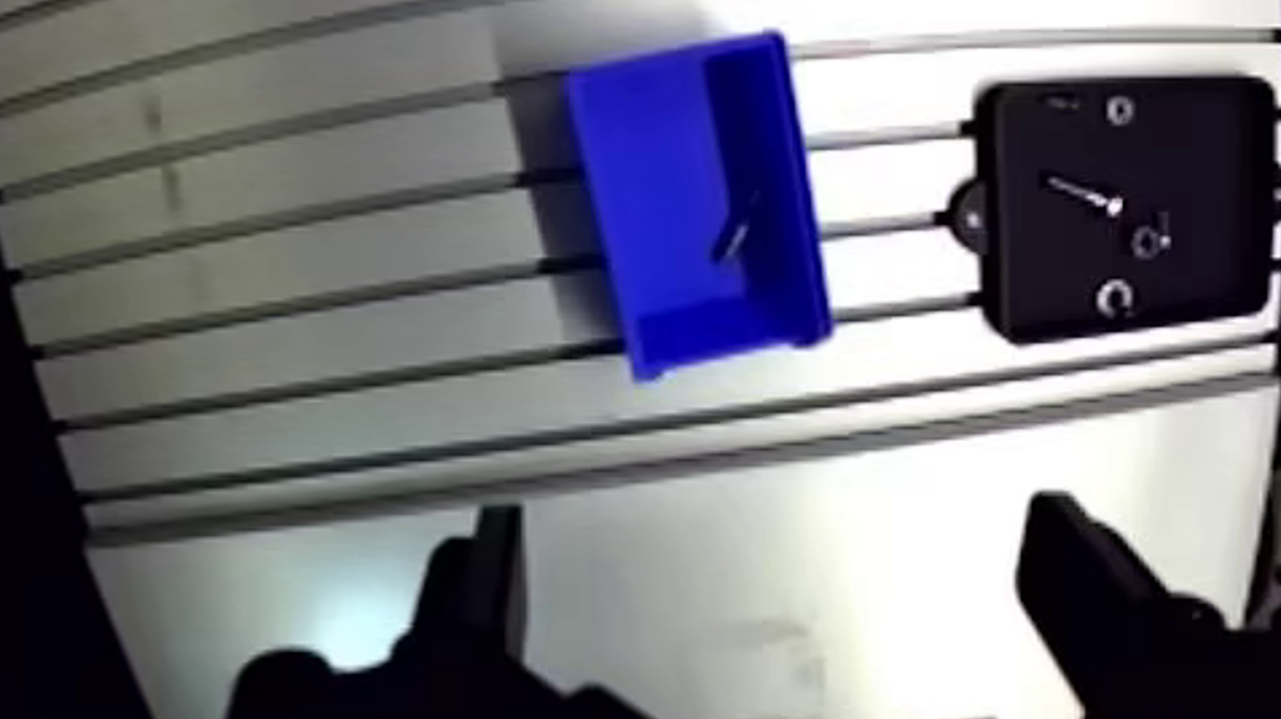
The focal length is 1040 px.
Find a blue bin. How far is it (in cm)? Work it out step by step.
Pixel: (680, 111)
Edge pixels: (673, 53), (733, 353)
Size in the image = √((733 - 673)² + (353 - 53)²) = 306 px
Real size ≈ 16.0 cm
Distance = focal length · real size / size in the image = 1040 · 16.0 / 306 = 54.4 cm
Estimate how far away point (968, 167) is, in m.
0.539
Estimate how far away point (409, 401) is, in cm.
58.4
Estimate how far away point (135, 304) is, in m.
0.559
